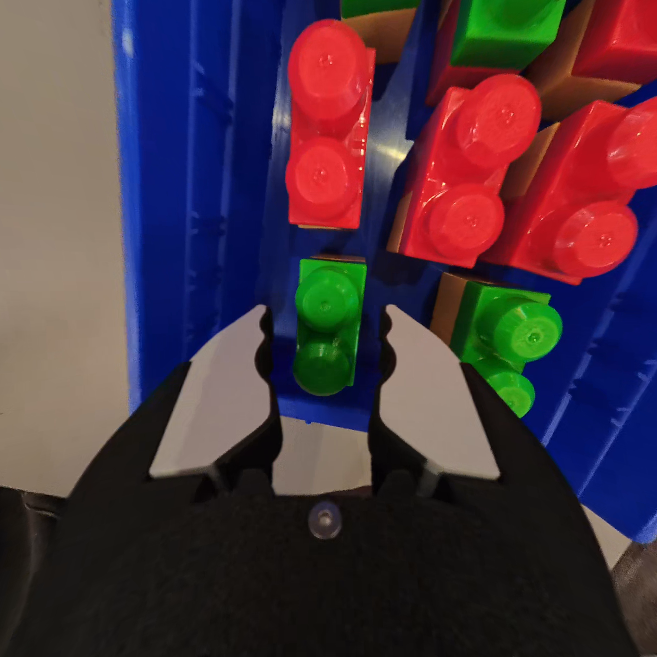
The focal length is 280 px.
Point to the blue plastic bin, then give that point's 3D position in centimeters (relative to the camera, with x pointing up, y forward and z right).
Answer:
(199, 213), at (4.7, 11.3, -5.3)

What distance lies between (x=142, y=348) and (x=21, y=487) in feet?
1.063

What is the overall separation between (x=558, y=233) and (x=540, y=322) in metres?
0.034

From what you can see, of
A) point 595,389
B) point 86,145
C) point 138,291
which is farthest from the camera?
point 86,145

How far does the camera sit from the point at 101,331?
213 millimetres

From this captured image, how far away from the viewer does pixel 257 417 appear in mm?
72

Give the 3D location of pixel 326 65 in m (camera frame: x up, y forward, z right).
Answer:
(0.085, 0.089, -0.001)

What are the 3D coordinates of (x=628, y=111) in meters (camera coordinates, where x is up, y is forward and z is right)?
(0.072, 0.091, 0.099)

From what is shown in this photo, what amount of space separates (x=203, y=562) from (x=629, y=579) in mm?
2024

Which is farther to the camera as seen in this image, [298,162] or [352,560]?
[298,162]

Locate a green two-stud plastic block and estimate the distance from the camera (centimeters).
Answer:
(329, 325), 11.6 centimeters

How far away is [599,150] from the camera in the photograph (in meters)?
0.097

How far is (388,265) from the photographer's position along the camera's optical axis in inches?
7.24

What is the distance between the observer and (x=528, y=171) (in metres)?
0.130

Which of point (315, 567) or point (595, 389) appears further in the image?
point (595, 389)

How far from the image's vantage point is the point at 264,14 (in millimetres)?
127

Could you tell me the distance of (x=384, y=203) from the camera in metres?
0.172

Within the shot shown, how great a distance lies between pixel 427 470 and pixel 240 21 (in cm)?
17.3

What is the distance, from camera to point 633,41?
97 millimetres
